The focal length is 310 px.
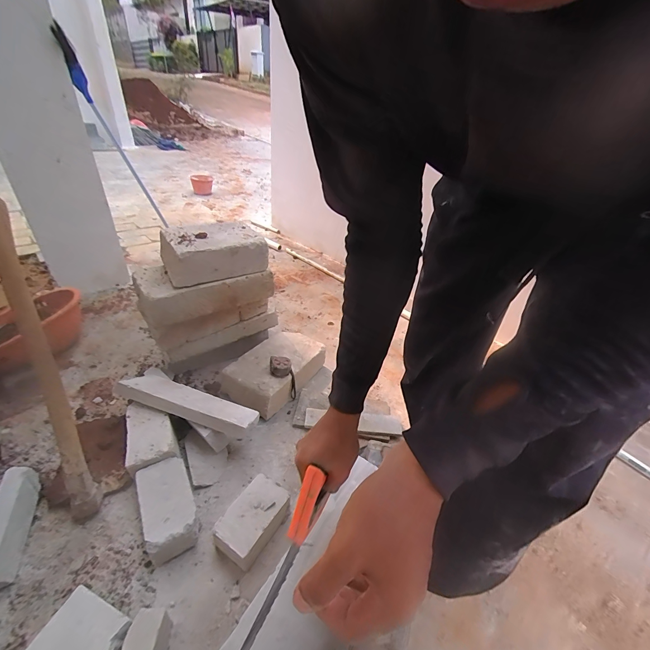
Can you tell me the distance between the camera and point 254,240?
94.8 centimetres

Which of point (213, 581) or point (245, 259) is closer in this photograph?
point (213, 581)

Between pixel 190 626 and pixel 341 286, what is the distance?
1.514m

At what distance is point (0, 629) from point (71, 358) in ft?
2.615

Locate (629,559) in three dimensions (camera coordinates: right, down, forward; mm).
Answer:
(726, 559, 749)

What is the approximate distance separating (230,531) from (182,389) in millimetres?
379

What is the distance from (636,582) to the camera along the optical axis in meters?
0.717

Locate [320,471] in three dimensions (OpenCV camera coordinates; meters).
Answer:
(-0.006, 0.180, 0.387)

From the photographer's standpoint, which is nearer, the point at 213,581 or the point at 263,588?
the point at 263,588

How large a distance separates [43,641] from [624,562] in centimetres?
119.0

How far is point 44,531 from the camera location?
710 mm

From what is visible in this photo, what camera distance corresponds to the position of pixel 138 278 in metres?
0.901

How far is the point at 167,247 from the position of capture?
95.8cm

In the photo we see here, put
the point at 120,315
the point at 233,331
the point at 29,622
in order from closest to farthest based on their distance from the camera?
the point at 29,622 < the point at 233,331 < the point at 120,315

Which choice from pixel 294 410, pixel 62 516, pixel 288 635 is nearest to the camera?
pixel 288 635

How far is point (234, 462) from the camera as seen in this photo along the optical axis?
0.871 metres

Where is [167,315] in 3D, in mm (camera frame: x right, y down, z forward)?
(-443, -27, 880)

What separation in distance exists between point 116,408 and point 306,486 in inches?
34.69

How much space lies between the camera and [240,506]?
0.706 meters

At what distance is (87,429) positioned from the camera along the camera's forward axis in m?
0.867

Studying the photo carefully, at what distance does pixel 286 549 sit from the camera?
2.341 feet

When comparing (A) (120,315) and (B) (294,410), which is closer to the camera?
(B) (294,410)

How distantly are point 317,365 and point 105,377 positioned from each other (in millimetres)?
733
